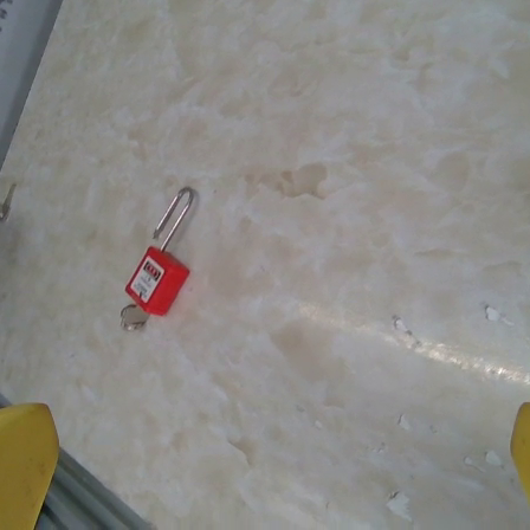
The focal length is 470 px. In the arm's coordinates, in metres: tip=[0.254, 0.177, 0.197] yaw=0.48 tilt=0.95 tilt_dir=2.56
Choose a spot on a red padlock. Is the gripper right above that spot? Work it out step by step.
Red padlock: at (156, 279)
Where the gripper would land: (486, 417)
Gap right in the image ~ -0.231 m
Gap up in the image ~ 0.107 m
Image right, in the arm's axes = (cos(yaw), sin(yaw)) = (cos(0.48), sin(0.48)) = (0.887, 0.462)
Image up, in the arm's axes = (-sin(yaw), cos(yaw)) = (-0.462, 0.887)
Move = gap right * image right + gap up * image up = -0.231 * (0.887, 0.462) + 0.107 * (-0.462, 0.887) = (-0.254, -0.012) m
Goal = tip + move = (0.254, 0.177) + (-0.254, -0.012) = (0.000, 0.165) m
Distance to move = sqrt((-0.254)**2 + (-0.012)**2) = 0.254 m
Lined up (within 0.02 m)? 0.254 >= 0.02, so no
